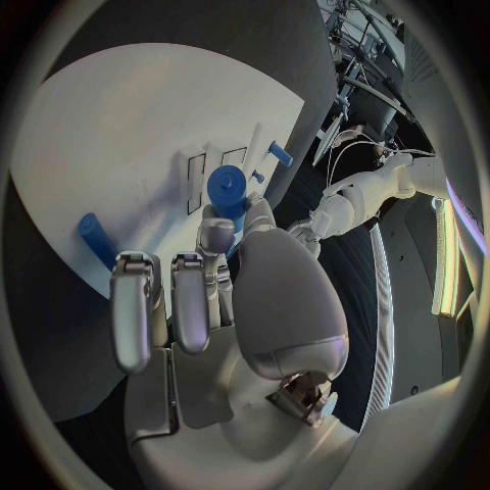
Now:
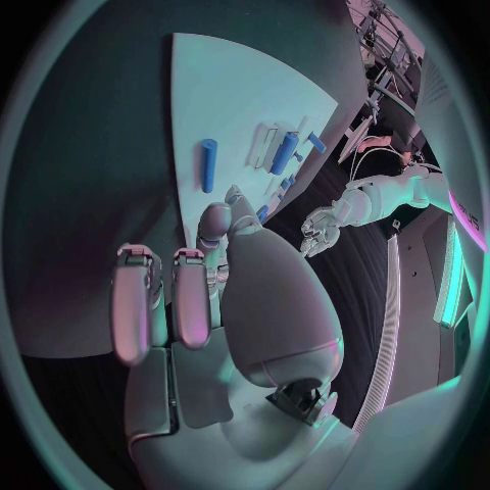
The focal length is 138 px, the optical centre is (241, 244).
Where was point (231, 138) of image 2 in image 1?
[130, 194]
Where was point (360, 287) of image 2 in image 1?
[349, 285]
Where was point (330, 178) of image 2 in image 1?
[306, 181]
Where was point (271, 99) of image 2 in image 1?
[184, 112]
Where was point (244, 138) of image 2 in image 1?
[155, 184]
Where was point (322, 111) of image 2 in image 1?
[283, 114]
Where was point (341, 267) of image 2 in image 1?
[327, 271]
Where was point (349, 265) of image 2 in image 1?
[335, 267]
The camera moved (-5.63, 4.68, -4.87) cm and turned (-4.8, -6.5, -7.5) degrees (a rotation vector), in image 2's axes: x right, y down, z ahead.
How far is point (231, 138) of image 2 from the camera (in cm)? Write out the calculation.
Match in image 1: (130, 194)
Lens distortion: too large to triangulate
Depth ≈ 13.4 cm
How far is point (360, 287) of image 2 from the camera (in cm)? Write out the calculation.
Match in image 1: (349, 285)
Lens distortion: too large to triangulate
Depth ≈ 116.5 cm
